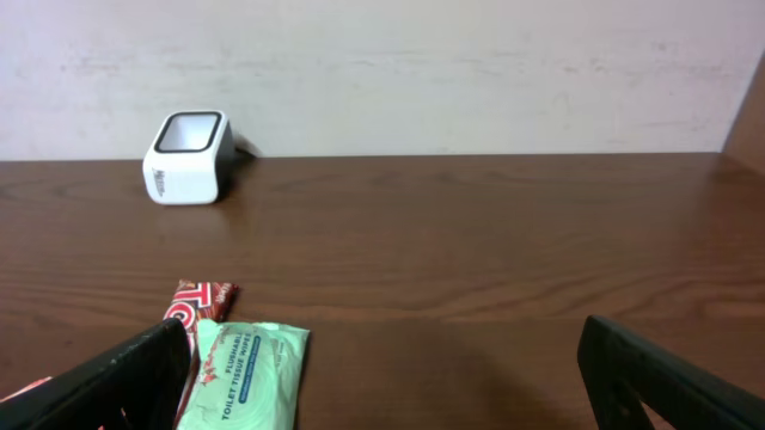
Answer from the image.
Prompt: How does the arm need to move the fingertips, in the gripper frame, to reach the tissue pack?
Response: 8.3 cm to the left, 11.8 cm down and 10.5 cm forward.

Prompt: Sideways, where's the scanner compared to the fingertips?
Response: 22.8 cm to the left.

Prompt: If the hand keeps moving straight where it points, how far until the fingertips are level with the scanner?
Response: 37.0 cm.

